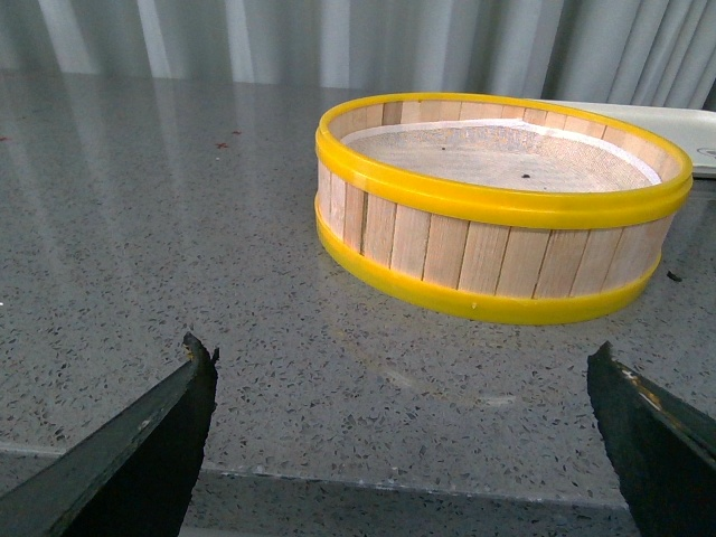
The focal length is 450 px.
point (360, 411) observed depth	171 mm
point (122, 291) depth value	230 mm
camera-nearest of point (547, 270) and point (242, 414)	point (242, 414)
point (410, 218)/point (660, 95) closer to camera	point (410, 218)
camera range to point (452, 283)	214 mm
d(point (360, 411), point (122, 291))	143 mm
